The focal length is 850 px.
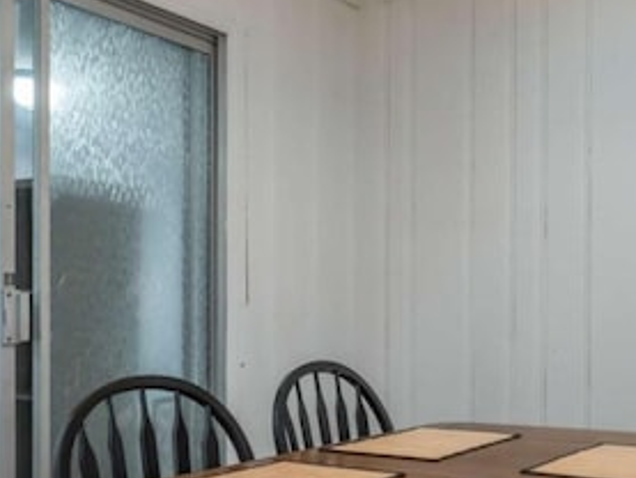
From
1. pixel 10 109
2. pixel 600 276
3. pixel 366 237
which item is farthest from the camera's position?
pixel 366 237

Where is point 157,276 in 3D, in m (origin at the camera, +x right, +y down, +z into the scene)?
(-0.53, 0.13, 2.89)

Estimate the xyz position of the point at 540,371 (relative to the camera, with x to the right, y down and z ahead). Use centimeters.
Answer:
(84, 50, 314)

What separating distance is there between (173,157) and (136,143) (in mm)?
169

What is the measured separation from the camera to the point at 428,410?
11.2ft

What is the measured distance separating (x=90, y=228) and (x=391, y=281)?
136 centimetres

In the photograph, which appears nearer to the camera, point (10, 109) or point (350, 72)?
point (10, 109)

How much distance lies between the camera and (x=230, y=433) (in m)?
1.88

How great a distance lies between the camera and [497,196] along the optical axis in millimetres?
3306

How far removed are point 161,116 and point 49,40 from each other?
0.48 m

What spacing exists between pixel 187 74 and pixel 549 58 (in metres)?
1.33

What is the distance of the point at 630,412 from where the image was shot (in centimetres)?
292

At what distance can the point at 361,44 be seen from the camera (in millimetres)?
3747

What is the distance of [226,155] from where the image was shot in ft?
10.1

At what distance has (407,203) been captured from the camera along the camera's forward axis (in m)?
3.54

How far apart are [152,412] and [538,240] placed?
153 centimetres

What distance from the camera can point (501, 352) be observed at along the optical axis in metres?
3.25

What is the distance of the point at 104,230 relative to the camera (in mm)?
2718

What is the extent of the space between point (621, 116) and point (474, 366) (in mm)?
1086

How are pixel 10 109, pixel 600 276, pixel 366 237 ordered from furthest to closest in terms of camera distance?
pixel 366 237 → pixel 600 276 → pixel 10 109

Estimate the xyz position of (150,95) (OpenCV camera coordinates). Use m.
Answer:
(-0.55, -0.47, 2.93)

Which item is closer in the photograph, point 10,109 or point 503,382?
point 10,109
